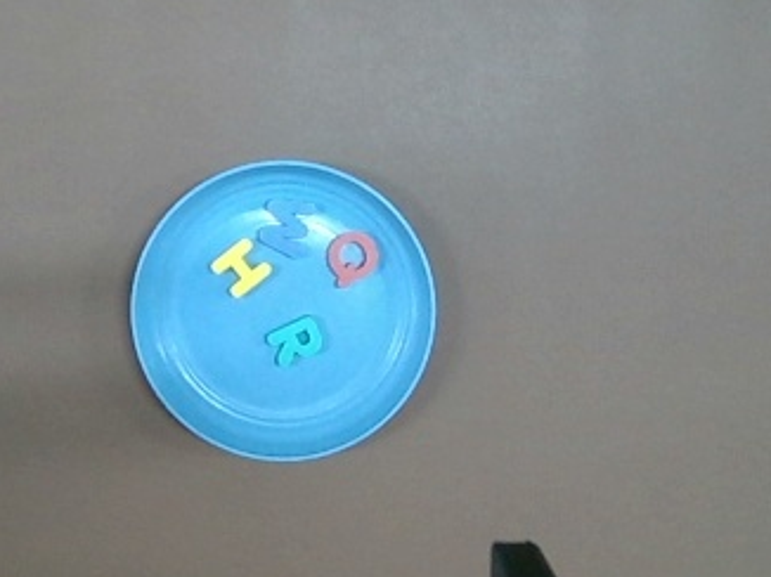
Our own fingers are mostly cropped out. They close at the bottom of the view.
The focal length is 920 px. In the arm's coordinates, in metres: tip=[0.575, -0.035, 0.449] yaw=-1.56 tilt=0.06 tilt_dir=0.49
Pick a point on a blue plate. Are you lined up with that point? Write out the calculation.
Blue plate: pixel (282, 289)
Going straight down, the gripper lands at: (280, 269)
Gap right in the image: about 0.002 m
Gap up in the image: about -0.013 m
Image right, in the arm's axes = (cos(yaw), sin(yaw)) = (cos(-1.56), sin(-1.56)) = (0.011, -1.000)
Image up, in the arm's axes = (-sin(yaw), cos(yaw)) = (1.000, 0.011)
Move = gap right * image right + gap up * image up = 0.002 * (0.011, -1.000) + (-0.013) * (1.000, 0.011) = (-0.013, -0.002) m
Goal = tip + move = (0.575, -0.035) + (-0.013, -0.002) = (0.562, -0.037) m
Length of the move = sqrt((-0.013)^2 + (-0.002)^2) = 0.013 m
Lined up (within 0.02 m)? 0.013 < 0.02, so yes
